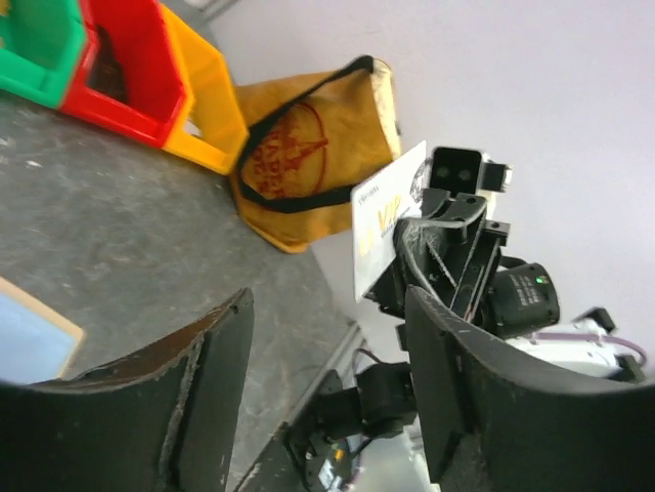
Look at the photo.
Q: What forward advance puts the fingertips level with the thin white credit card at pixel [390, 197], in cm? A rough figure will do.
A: 6 centimetres more.
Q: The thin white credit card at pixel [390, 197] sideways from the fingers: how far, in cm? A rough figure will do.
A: Something like 3 centimetres right.
